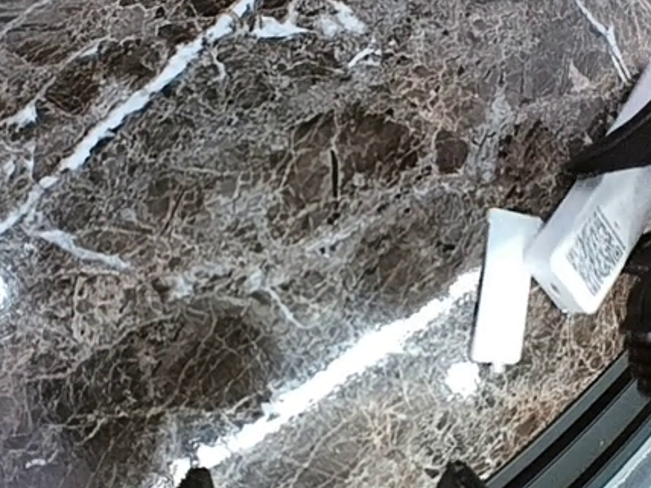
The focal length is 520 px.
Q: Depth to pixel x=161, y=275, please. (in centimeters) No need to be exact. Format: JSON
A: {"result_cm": 17}
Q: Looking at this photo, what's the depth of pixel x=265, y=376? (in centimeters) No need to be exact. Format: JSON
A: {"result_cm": 18}
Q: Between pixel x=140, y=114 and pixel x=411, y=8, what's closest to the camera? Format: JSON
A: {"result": "pixel x=140, y=114"}
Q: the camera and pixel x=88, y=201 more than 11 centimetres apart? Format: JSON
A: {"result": true}
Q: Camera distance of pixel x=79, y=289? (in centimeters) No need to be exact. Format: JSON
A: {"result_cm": 16}
